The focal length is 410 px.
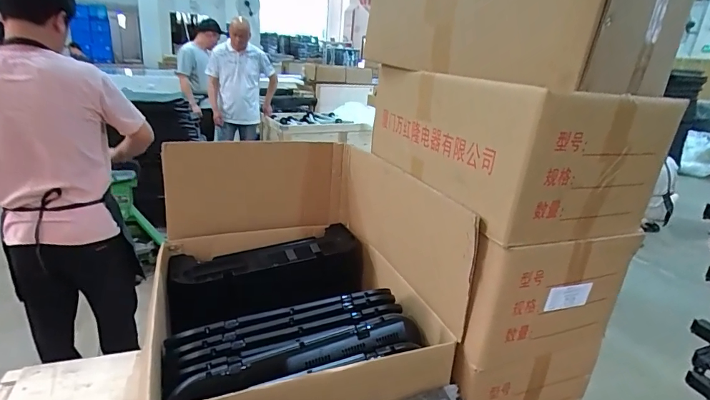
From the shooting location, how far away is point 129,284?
1.541 metres

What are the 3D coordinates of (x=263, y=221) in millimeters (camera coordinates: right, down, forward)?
(-265, 62, 1186)

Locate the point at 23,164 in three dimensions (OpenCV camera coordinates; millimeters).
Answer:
(-1004, -106, 1238)

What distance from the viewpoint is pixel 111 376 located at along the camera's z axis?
100.7 cm

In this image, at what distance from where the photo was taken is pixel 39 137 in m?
1.236

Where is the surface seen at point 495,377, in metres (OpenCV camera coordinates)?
(0.270, 0.341, 0.793)

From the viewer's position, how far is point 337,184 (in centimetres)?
122.0

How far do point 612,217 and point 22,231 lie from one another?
164.2 cm

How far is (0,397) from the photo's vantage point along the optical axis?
3.030 ft

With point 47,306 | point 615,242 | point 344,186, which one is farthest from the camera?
point 47,306

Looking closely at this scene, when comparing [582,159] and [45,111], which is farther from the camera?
[45,111]

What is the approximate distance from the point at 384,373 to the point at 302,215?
1.965ft

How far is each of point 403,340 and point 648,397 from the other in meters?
1.641

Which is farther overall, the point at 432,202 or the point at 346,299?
the point at 432,202

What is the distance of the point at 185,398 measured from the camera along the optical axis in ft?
2.111

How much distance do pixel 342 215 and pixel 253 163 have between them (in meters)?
0.320

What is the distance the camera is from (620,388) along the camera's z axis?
190.5 cm

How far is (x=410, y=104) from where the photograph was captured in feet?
3.001

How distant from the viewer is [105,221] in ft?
4.749

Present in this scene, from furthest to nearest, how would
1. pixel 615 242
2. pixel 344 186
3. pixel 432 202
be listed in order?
pixel 344 186
pixel 432 202
pixel 615 242

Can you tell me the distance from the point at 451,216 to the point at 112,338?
1400 mm

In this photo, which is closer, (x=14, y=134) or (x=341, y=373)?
(x=341, y=373)

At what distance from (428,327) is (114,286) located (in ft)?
3.903
